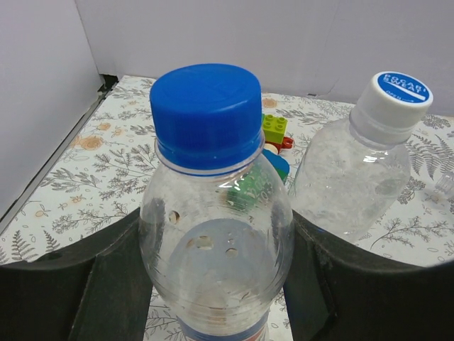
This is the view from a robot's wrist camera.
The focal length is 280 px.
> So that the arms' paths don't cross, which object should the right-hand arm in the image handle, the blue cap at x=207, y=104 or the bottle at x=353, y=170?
The bottle.
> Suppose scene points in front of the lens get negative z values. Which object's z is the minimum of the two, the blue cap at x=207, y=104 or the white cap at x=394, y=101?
The white cap.
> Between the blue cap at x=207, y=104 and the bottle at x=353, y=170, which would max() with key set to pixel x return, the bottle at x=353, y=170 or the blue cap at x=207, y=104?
The bottle.
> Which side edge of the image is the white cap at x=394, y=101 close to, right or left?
Right.
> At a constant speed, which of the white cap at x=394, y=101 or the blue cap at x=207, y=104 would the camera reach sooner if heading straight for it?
The blue cap.
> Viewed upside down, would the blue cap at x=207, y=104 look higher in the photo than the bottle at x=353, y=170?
No.
